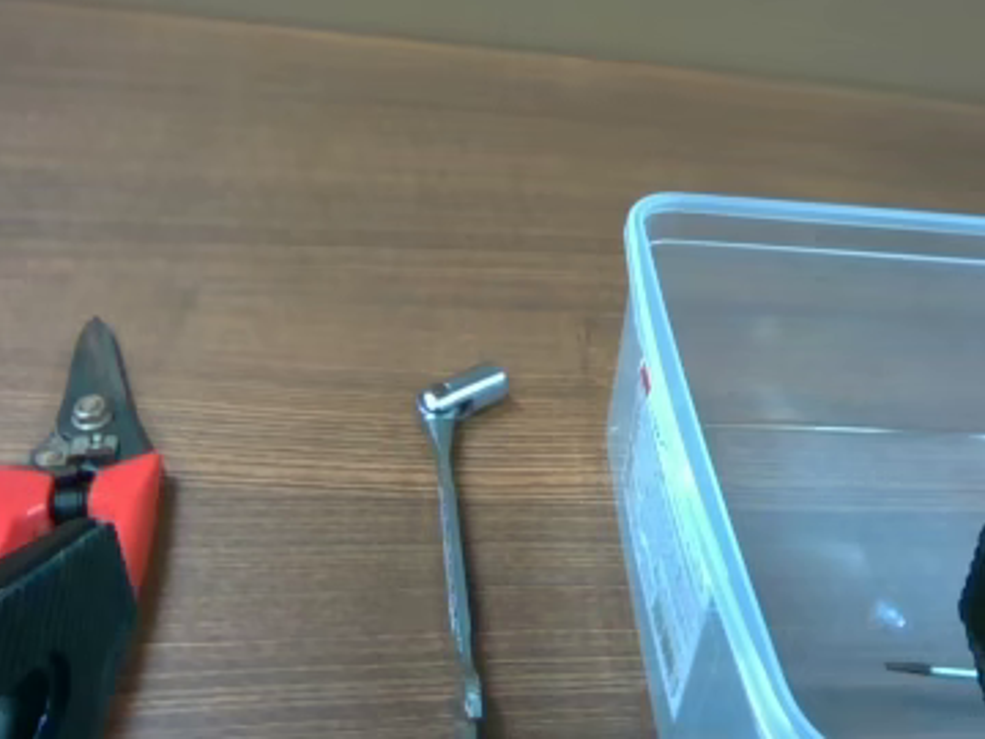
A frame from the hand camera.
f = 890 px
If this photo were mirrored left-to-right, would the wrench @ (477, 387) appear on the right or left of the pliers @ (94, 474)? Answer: left
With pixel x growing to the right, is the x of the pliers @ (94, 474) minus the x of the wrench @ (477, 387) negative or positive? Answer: negative
